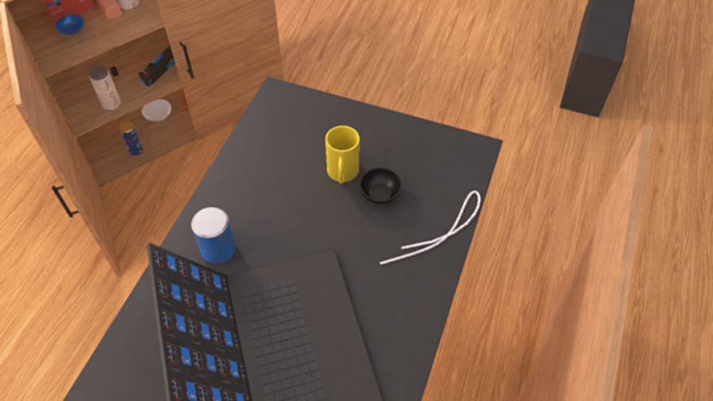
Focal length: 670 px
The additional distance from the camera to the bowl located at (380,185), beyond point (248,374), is 0.27 m.
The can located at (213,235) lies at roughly 1.33 m from the camera.
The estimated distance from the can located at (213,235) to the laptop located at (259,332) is 0.21 m.
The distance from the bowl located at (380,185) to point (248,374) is 0.52 m.
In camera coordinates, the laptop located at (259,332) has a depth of 1.31 m.
